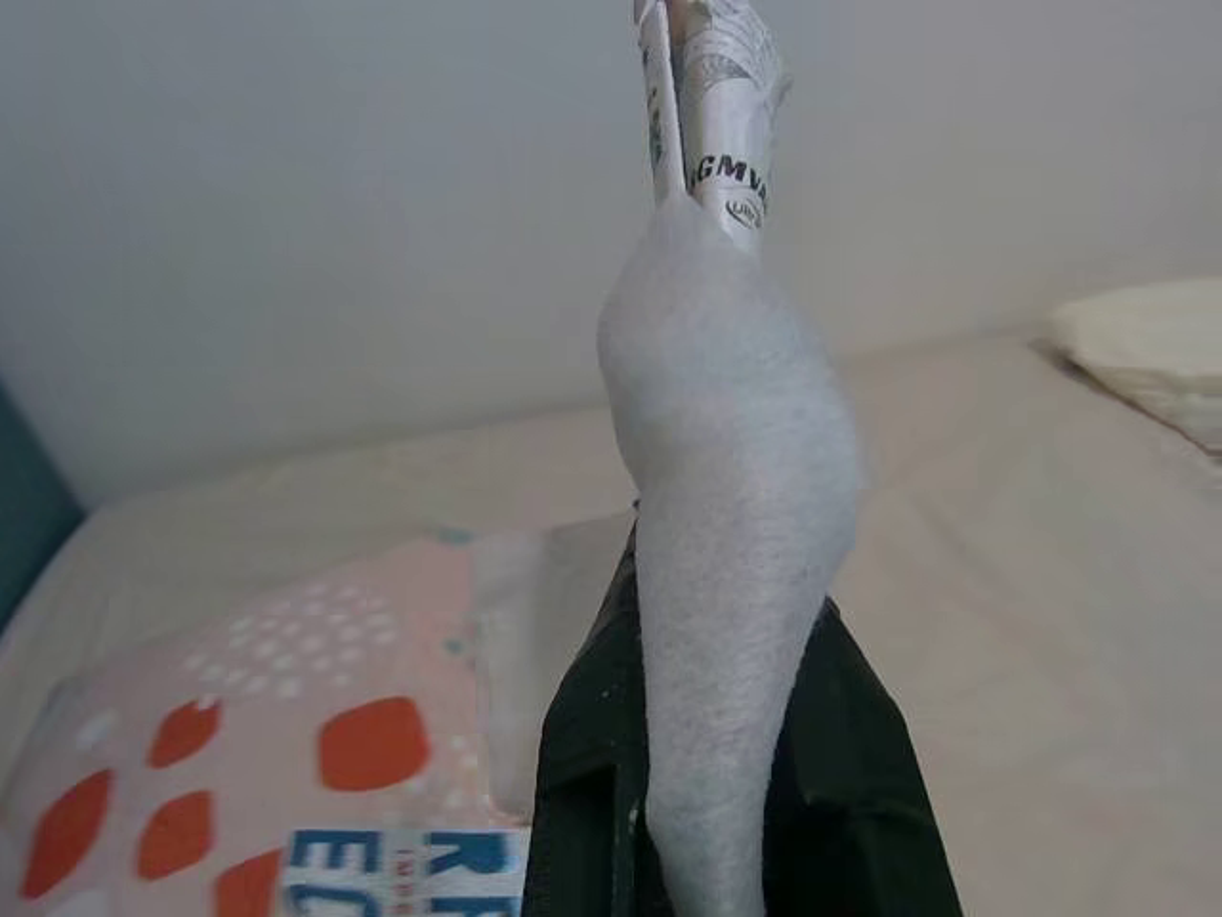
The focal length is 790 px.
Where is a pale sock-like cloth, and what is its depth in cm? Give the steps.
Position in the image: (728, 405)
Endpoints: (638, 563), (852, 542)
Apparent size = sqrt((852 - 638)^2 + (563 - 542)^2) = 215 px
Actual size: about 1.9 cm
Distance = focal length * actual size / apparent size = 790 * 1.9 / 215 = 7.0 cm
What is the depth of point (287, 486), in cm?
86.8
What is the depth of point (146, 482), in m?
0.90
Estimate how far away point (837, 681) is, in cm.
6.4
